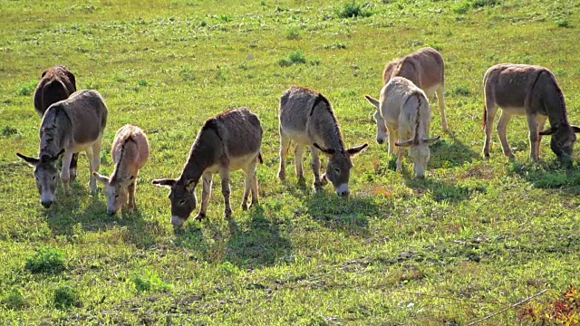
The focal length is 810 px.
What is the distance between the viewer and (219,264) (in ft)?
37.7

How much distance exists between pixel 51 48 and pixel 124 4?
11125 mm

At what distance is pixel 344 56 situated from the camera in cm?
2906

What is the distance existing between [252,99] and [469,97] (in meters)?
6.16

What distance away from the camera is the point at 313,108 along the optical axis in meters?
15.3

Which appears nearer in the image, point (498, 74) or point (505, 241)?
point (505, 241)

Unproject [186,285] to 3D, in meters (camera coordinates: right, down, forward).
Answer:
(-1.37, 1.62, 10.68)

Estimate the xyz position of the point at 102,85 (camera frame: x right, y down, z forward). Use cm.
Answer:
(-611, -253, 2644)

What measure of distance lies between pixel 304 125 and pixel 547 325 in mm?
7862

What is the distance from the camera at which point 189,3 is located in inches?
1674

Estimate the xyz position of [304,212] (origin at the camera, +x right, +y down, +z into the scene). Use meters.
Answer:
(0.26, 0.86, 14.05)

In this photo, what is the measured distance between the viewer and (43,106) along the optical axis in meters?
18.7

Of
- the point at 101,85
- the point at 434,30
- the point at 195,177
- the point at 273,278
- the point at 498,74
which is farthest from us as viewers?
the point at 434,30

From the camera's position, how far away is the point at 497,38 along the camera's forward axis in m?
29.2

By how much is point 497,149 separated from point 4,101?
15.2 meters

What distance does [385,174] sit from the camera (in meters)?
16.2

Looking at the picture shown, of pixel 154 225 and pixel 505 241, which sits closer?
pixel 505 241

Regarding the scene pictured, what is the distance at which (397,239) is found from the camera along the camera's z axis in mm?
12312

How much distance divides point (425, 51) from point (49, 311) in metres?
12.7

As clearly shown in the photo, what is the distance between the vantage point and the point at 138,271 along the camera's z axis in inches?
451

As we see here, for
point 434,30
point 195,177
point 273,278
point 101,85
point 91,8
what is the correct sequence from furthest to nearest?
point 91,8 > point 434,30 > point 101,85 > point 195,177 > point 273,278

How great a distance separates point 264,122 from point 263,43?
12.1m

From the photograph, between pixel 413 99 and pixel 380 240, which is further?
pixel 413 99
